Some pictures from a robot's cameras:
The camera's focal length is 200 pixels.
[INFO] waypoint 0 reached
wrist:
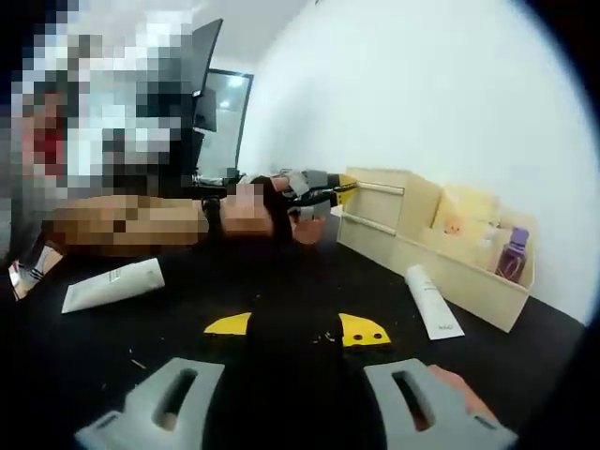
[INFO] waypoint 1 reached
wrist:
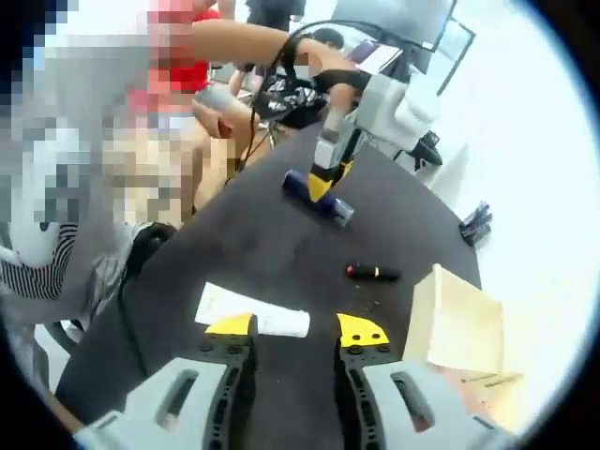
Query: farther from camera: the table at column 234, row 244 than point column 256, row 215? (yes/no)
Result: no
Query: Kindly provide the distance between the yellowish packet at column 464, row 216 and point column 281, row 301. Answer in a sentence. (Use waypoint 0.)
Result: The Euclidean distance from the yellowish packet at column 464, row 216 to point column 281, row 301 measures 31 cm.
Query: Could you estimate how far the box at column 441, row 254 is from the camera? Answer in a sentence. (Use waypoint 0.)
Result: The box at column 441, row 254 appears at a camera distance of 20 cm.
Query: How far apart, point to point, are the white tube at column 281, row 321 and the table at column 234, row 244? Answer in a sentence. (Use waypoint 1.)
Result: The segment joining the white tube at column 281, row 321 and the table at column 234, row 244 has a length of 11 cm.
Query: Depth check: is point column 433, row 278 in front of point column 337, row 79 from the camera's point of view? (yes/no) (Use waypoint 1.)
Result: no
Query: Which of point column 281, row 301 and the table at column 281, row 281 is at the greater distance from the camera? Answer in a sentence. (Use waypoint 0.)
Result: Between the table at column 281, row 281 and point column 281, row 301, the one that lies farther from the camera is the table at column 281, row 281.
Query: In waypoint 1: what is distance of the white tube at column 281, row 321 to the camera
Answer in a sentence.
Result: The distance from the camera to the white tube at column 281, row 321 is 18 cm.
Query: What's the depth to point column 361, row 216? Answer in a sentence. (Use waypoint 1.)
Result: Relative to the camera, point column 361, row 216 sits at a depth of 35 cm.
